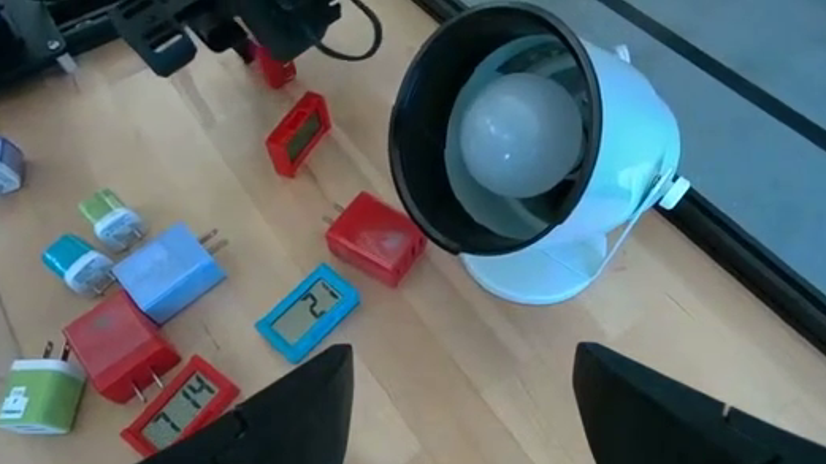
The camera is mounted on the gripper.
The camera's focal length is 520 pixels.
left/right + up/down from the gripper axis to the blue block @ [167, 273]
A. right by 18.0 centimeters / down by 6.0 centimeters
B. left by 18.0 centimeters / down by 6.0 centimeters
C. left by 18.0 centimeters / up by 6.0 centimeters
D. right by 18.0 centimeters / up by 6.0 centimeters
B. left by 18.0 centimeters / down by 6.0 centimeters
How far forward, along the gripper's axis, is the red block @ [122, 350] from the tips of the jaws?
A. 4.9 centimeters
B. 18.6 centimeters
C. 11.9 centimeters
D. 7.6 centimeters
B. 18.6 centimeters
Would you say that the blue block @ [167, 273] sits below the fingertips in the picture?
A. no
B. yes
A. no
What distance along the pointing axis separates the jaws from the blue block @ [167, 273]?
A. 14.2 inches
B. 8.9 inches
B. 8.9 inches
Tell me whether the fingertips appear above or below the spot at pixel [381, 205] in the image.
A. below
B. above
A. below
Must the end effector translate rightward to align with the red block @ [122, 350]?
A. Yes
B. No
B. No
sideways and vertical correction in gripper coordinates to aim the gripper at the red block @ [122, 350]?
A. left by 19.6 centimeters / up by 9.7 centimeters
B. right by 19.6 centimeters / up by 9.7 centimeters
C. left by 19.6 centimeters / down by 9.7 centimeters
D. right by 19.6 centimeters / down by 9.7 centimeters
C. left by 19.6 centimeters / down by 9.7 centimeters
